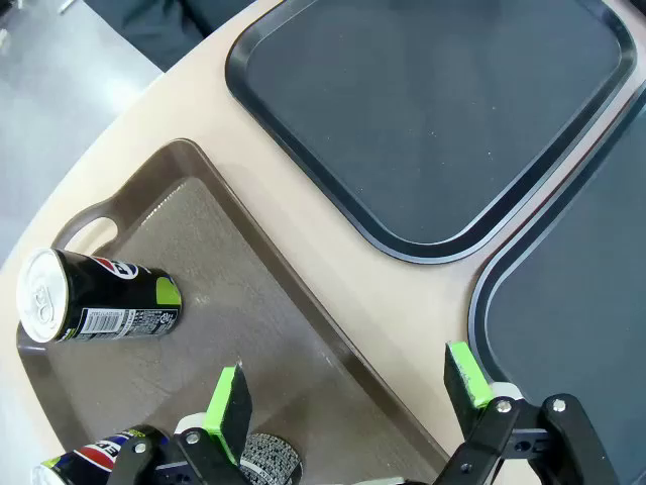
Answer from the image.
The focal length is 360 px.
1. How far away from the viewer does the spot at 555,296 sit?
8.7 in.
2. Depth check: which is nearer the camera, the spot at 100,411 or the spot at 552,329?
The spot at 552,329.
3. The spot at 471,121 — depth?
9.5 in.
